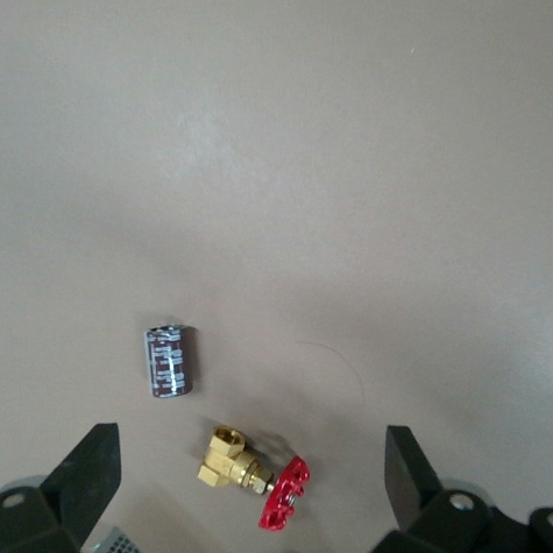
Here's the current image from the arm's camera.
In the approach direction, what's the distance between the fingertips and the dark brown cylindrical electrolytic capacitor at [169, 375]? 5.6 in
sideways move needed to align with the dark brown cylindrical electrolytic capacitor at [169, 375]? 2.6 in left
